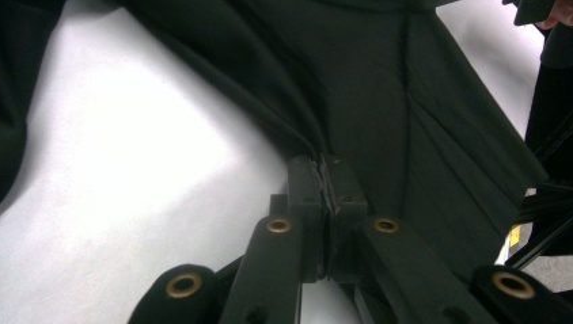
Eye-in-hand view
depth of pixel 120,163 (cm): 11.0
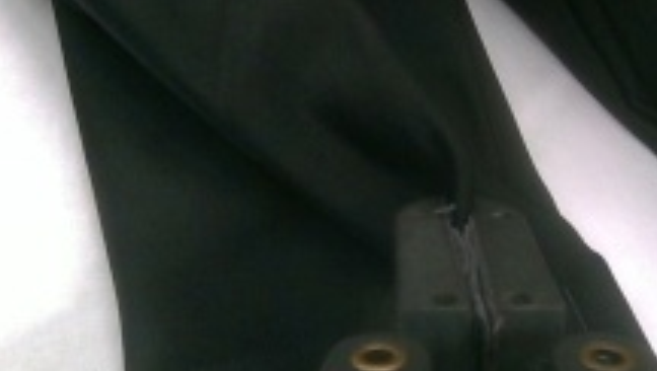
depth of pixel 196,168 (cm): 13.6
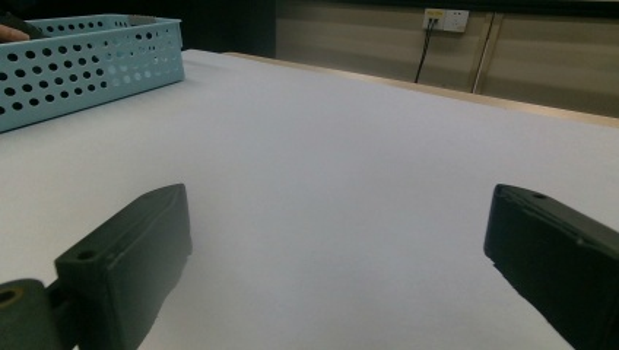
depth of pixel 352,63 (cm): 156.5
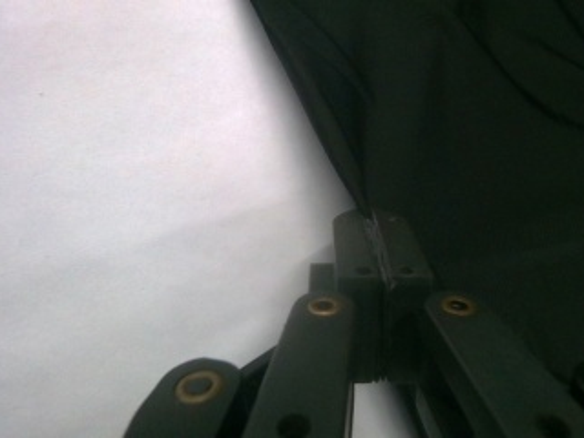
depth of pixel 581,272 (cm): 13.8
